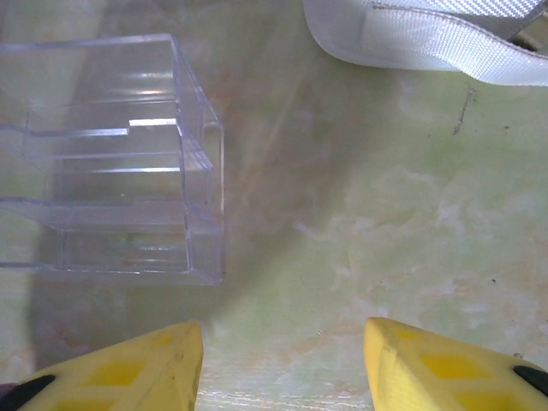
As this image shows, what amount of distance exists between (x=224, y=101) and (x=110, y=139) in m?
0.08

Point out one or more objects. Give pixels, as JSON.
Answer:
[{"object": "clear plastic tray", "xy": [111, 163]}]

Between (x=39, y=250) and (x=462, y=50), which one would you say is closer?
(x=462, y=50)

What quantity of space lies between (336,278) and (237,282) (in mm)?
57

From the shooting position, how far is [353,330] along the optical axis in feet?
0.61

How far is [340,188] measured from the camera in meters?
0.19

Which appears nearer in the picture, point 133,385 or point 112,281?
point 133,385

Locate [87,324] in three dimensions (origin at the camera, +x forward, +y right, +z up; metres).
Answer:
(0.208, -0.119, -0.075)

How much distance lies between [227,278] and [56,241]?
0.373 ft

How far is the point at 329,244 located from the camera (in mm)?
189

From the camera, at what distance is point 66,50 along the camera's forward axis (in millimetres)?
208

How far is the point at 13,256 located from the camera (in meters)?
0.21

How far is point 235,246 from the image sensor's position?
7.69 inches

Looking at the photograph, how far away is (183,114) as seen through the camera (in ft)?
0.47

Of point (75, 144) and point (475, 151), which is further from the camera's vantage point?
point (75, 144)

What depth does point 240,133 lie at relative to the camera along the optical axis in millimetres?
194

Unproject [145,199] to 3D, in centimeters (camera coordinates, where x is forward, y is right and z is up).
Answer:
(20.2, -7.9, 0.4)

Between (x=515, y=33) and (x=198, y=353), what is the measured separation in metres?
0.15
